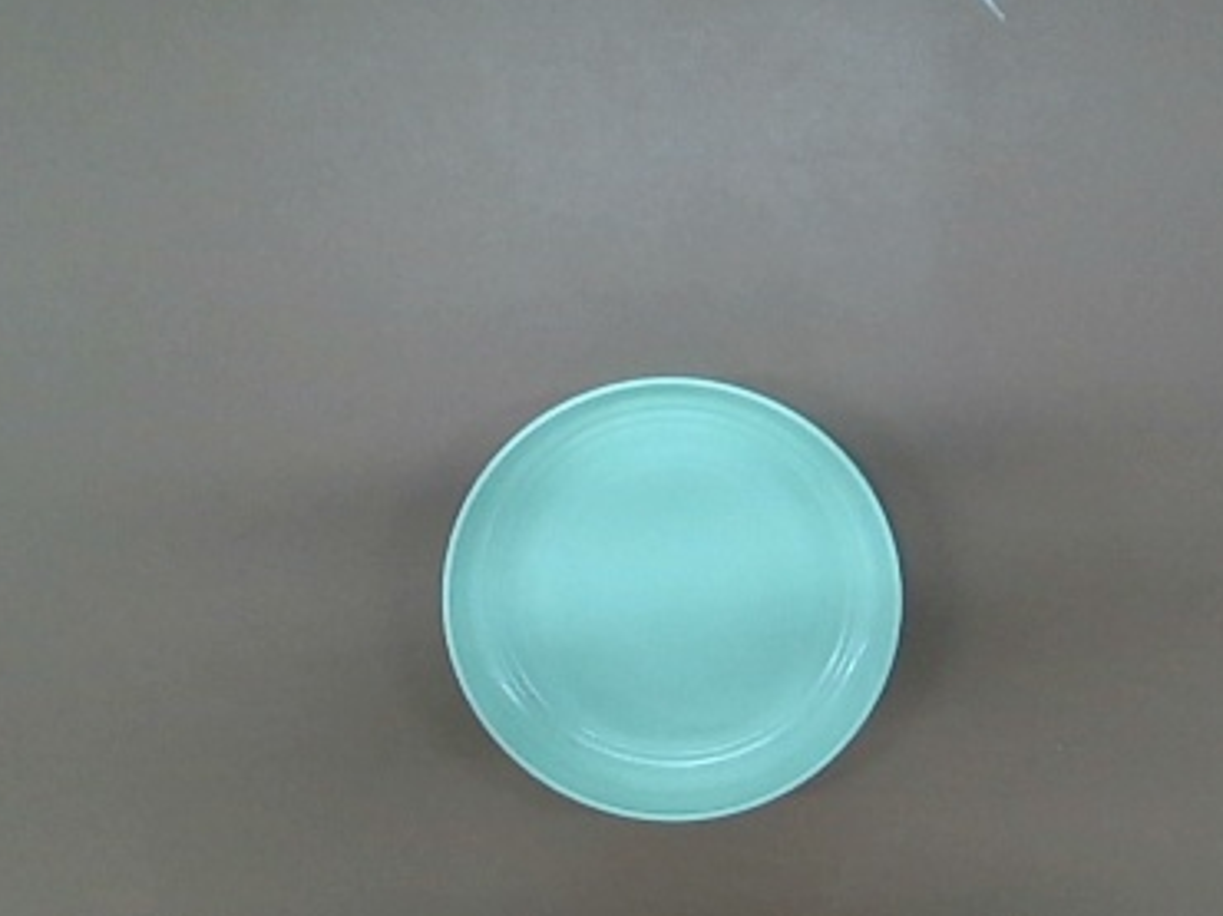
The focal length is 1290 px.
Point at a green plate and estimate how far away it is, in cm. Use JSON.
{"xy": [669, 563], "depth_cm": 57.0}
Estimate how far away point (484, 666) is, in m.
0.564
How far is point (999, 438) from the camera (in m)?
0.567
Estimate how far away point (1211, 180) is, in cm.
54.9
